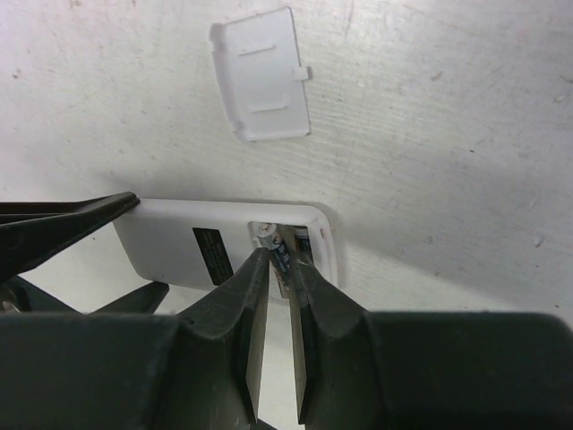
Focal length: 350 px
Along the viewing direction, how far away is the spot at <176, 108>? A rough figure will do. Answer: 17 centimeters
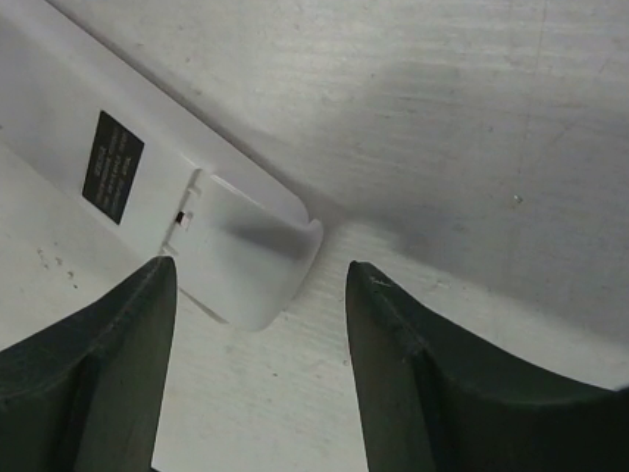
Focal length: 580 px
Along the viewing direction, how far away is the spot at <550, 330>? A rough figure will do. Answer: 15 centimeters
